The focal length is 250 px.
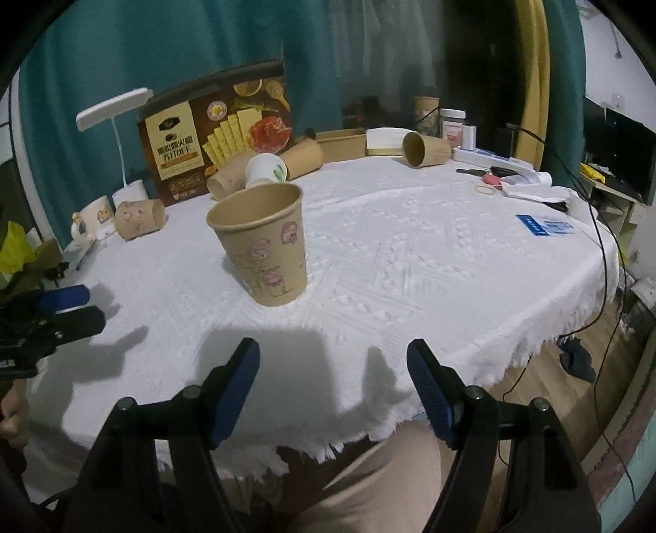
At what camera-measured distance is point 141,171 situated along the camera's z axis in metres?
0.508

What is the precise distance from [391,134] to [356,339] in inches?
19.82

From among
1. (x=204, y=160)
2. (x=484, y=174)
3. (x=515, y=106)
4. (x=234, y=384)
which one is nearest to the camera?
(x=234, y=384)

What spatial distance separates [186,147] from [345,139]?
34.9cm

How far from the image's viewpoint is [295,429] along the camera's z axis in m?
0.133

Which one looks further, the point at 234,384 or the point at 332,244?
the point at 332,244

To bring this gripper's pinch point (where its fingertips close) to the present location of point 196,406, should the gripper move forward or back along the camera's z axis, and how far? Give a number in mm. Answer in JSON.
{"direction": "back", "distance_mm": 65}

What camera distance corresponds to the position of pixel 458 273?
0.215 m

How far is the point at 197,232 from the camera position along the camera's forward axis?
1.126 ft

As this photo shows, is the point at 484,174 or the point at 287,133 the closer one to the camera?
the point at 484,174

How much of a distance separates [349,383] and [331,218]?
219mm

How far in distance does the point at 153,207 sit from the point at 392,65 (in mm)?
985

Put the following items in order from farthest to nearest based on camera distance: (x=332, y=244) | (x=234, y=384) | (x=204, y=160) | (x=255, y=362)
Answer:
(x=204, y=160)
(x=332, y=244)
(x=255, y=362)
(x=234, y=384)

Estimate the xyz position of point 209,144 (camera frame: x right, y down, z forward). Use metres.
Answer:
(-0.253, -0.271, 0.427)

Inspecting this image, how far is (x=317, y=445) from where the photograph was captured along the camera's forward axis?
0.134m

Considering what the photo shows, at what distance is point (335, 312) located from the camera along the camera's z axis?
0.650 feet

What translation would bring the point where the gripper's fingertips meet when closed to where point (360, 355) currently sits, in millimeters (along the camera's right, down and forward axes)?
(18, 19, 38)

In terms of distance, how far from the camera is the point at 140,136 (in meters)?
0.363

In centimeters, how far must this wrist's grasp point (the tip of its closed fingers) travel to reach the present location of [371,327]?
6.2

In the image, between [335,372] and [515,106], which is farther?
[515,106]

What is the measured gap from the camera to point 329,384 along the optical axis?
15.2 cm

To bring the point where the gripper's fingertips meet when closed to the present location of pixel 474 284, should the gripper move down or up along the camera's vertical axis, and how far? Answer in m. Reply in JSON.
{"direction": "up", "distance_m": 0.028}

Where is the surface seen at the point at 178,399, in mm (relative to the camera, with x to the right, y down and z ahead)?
(-52, 42, 66)

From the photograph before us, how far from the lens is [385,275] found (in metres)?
0.225

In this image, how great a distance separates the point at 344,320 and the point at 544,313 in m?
0.194

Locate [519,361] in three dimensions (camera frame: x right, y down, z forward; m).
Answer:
(0.210, 0.097, 0.213)

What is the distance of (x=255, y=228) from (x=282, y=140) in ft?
1.329
